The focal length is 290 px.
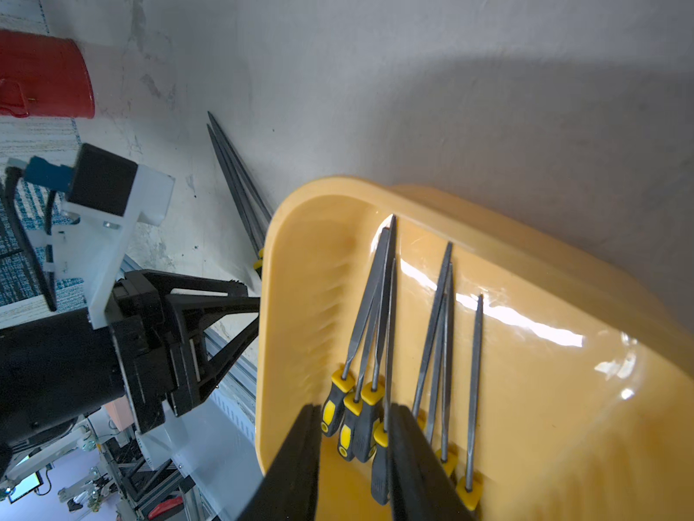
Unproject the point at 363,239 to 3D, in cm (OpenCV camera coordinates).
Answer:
(1.0, -1.2, 17.4)

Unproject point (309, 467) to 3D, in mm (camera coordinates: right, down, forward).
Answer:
(-9, 49, 75)

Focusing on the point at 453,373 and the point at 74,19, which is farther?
the point at 74,19

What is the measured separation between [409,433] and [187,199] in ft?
1.064

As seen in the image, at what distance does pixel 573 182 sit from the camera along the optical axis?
0.108 m

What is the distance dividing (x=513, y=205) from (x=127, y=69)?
404mm

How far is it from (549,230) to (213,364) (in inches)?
7.93

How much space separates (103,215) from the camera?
16.2 cm

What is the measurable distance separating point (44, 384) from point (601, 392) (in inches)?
10.14

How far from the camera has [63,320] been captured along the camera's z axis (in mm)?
163

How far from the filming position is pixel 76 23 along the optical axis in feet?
1.220

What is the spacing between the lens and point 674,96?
8.7 centimetres

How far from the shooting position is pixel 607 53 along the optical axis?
9.3 centimetres

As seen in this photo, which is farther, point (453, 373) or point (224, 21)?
point (224, 21)

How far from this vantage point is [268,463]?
20.9 cm

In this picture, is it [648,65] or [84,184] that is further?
[84,184]

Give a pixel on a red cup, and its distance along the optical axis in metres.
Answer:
(19, 72), 0.353 metres

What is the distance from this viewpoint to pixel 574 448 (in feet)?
0.430
